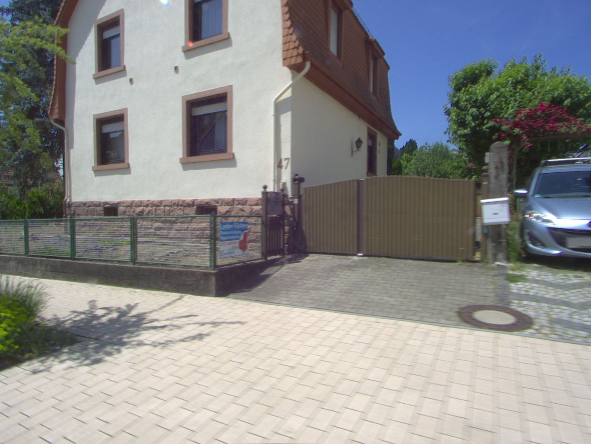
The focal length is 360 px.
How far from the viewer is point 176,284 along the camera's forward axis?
6.22 metres

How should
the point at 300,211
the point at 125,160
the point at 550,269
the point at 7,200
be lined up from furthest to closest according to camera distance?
the point at 7,200 → the point at 125,160 → the point at 300,211 → the point at 550,269

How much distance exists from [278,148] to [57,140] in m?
17.0

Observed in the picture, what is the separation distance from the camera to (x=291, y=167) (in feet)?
26.7

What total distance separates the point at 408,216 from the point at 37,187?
2603 centimetres

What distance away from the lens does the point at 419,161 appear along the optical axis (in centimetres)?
3862

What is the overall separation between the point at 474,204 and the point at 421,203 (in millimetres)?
867

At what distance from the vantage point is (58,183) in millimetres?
24904

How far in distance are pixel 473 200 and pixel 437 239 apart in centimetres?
88

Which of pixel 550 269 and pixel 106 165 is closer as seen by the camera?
pixel 550 269

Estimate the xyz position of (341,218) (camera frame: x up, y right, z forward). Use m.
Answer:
(0.06, 0.95, 7.67)

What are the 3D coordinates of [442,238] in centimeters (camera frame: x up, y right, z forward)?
(-28, 267, 678)

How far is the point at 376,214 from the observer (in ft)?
24.0

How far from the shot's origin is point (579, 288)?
5.13m

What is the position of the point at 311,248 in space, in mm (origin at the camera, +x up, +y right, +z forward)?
(-560, 350, 7964)

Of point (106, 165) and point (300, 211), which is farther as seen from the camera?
point (106, 165)

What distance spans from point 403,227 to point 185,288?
13.8ft

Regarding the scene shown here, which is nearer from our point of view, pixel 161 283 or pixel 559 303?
pixel 559 303

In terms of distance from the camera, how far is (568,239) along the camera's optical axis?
577 centimetres

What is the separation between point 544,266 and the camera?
6.15 metres

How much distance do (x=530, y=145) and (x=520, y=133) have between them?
0.52 m

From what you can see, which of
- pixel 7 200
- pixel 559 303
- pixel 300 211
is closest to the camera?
pixel 559 303

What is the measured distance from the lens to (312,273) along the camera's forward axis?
21.9ft
